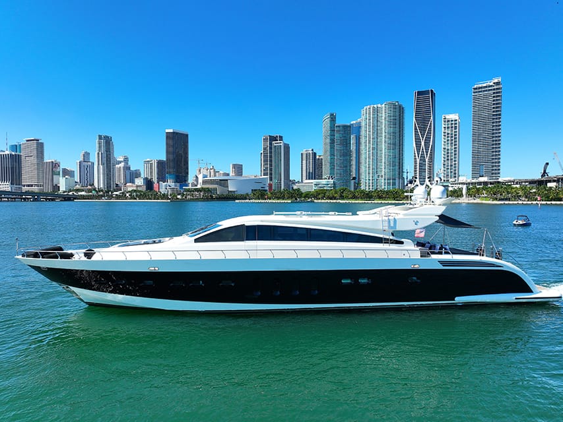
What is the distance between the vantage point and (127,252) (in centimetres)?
1145

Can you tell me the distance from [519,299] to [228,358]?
1170cm

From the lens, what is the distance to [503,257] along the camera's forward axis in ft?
80.9

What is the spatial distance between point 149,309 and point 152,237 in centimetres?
2326

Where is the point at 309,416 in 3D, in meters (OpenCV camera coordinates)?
(0.62, 4.52, 7.07)

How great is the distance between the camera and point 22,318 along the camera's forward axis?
487 inches

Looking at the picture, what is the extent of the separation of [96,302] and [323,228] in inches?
354

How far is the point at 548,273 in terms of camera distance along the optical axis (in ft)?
63.3

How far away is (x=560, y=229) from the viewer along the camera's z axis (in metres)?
44.6

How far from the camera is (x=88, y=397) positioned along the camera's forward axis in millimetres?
7608

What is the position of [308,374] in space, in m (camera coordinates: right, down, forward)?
(0.72, 4.38, 8.57)

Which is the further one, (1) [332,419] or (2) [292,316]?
(2) [292,316]

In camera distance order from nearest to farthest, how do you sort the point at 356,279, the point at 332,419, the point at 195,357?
1. the point at 332,419
2. the point at 195,357
3. the point at 356,279

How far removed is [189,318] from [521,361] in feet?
35.0

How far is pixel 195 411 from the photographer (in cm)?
717

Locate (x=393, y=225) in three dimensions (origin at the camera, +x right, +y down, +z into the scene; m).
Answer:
(4.49, 0.58, 12.90)

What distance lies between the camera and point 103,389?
25.9ft

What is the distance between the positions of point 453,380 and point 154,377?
784 cm

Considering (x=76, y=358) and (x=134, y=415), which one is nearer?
(x=134, y=415)

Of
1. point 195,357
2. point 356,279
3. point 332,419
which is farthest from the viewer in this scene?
point 356,279

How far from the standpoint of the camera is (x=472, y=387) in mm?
8221

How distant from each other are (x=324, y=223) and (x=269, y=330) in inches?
175

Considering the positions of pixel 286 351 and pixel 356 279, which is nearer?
pixel 286 351
